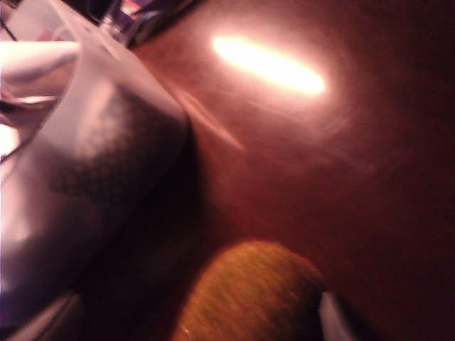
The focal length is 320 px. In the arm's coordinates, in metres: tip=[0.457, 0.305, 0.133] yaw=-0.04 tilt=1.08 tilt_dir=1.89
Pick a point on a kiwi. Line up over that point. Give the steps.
Kiwi: pixel (249, 291)
Going straight down, the gripper lands at: (242, 299)
Offset right in the picture ≈ 0.002 m
Offset up in the picture ≈ 0.002 m
Picture right, in the arm's axes = (cos(yaw), sin(yaw)) = (cos(-0.04), sin(-0.04)) = (0.999, -0.040)
Picture up, in the arm's axes = (-sin(yaw), cos(yaw)) = (0.040, 0.999)
Move = offset right × picture right + offset up × picture up = 0.002 × (0.999, -0.040) + 0.002 × (0.040, 0.999) = (0.002, 0.002) m
Goal = tip + move = (0.457, 0.305) + (0.002, 0.002) = (0.459, 0.307) m
Length of the move = √(0.002² + 0.002²) = 0.003 m
Lined up before moving (within 0.02 m)? 0.003 < 0.02, so yes
